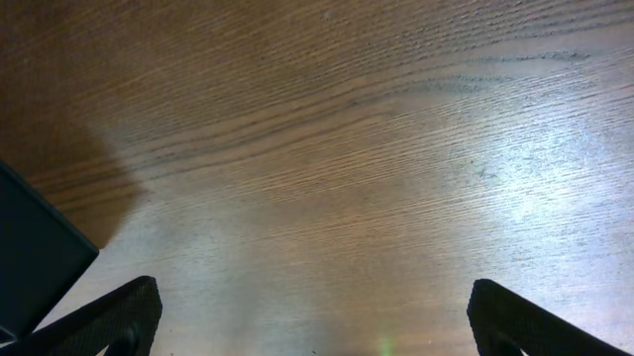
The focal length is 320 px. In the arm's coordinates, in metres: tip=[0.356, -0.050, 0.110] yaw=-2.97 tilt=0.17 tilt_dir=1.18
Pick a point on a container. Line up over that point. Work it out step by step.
Container: pixel (35, 248)
Going straight down, the gripper lands at: (333, 128)
Offset right in the picture ≈ -0.221 m
Offset up in the picture ≈ -0.098 m
Picture right, in the arm's axes = (cos(yaw), sin(yaw)) = (cos(-2.97), sin(-2.97)) = (-0.985, -0.171)
Picture up, in the arm's axes = (-sin(yaw), cos(yaw)) = (0.171, -0.985)
Move = offset right * picture right + offset up * picture up = -0.221 * (-0.985, -0.171) + (-0.098) * (0.171, -0.985) = (0.201, 0.134) m
Target = tip + move = (0.356, -0.050) + (0.201, 0.134) = (0.557, 0.084) m
Length of the move = sqrt(0.201^2 + 0.134^2) = 0.242 m
Lined up before moving (within 0.02 m)? 0.242 >= 0.02, so no
